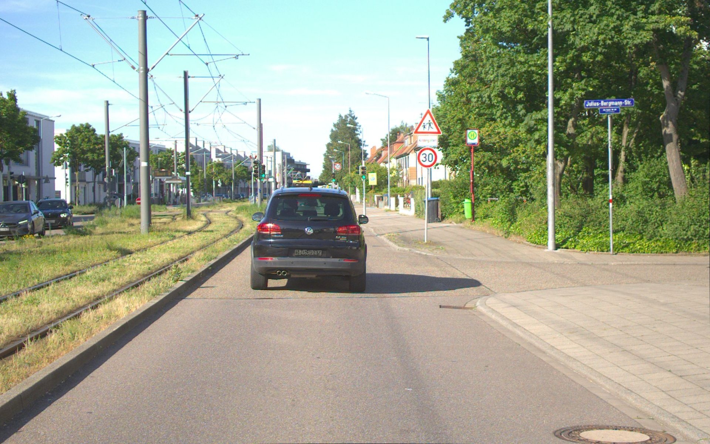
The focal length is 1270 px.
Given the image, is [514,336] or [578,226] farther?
[578,226]

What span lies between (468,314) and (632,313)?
2337 millimetres

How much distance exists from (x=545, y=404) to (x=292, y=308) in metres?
8.13

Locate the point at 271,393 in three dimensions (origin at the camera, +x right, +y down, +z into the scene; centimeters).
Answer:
(-63, 137, 994)

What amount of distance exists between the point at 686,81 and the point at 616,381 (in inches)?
1066

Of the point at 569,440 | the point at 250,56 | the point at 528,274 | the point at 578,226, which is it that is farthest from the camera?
the point at 250,56

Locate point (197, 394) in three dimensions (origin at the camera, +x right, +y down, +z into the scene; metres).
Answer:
(-1.21, 1.37, 9.84)

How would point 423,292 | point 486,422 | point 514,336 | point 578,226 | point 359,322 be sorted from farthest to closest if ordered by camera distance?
point 578,226 → point 423,292 → point 359,322 → point 514,336 → point 486,422

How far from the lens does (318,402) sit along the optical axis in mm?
9549

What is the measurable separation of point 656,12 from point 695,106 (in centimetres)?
773

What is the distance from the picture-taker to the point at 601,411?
9427 mm

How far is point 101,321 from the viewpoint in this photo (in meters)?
14.5

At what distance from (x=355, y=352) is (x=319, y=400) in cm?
301

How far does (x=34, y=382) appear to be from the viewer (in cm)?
1015

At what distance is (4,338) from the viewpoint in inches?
511

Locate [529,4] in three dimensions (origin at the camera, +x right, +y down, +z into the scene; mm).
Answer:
(4558, -5464, 32712)

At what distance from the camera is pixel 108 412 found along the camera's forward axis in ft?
29.3

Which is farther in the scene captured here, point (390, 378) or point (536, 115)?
point (536, 115)

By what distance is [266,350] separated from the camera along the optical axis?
12737 millimetres

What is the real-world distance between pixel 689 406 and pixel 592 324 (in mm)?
5476

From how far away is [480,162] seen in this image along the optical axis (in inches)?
2074

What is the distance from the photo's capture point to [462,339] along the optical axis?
14.0 metres
